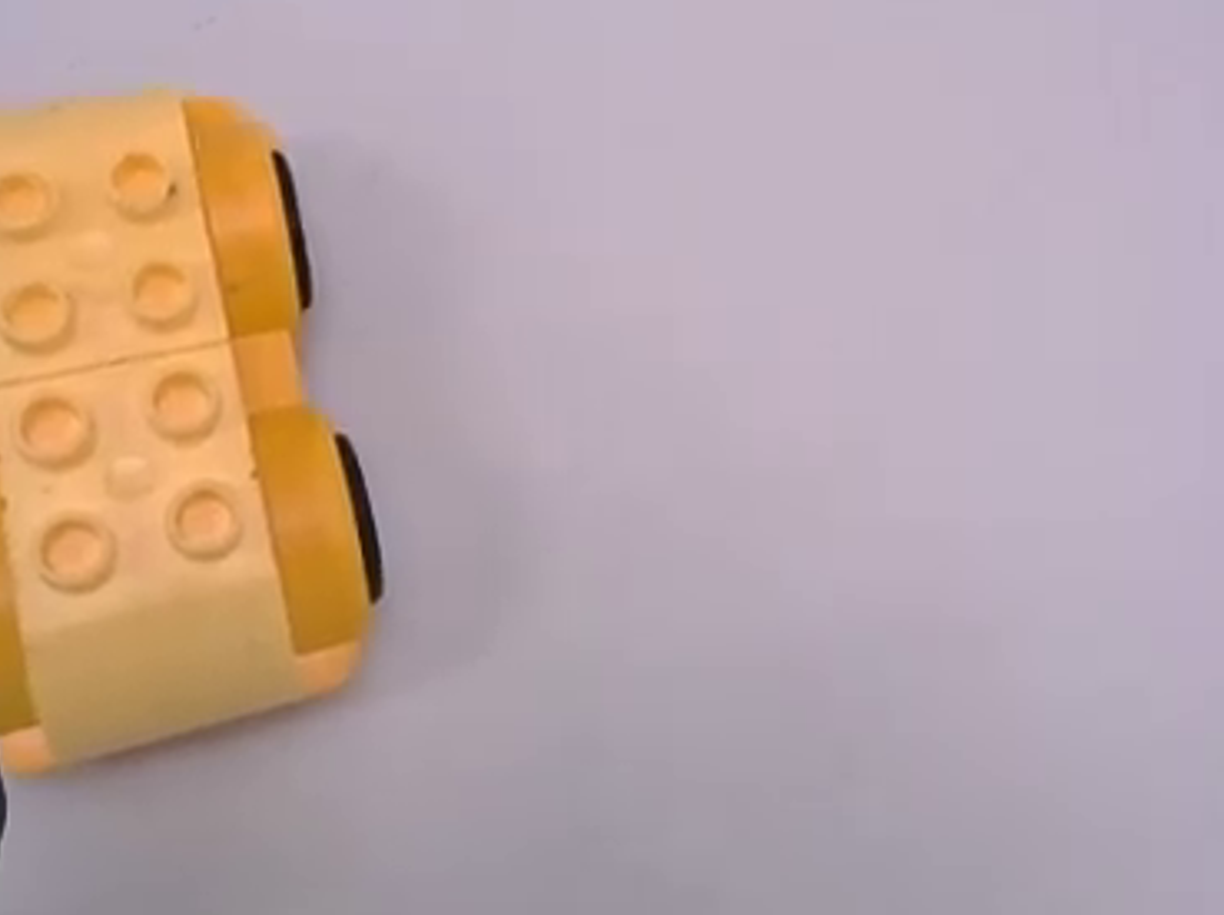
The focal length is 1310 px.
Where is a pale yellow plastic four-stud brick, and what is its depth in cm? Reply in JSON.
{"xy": [144, 538], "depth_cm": 16.5}
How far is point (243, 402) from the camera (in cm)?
17.4
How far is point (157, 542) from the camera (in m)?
0.165
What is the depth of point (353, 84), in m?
0.237
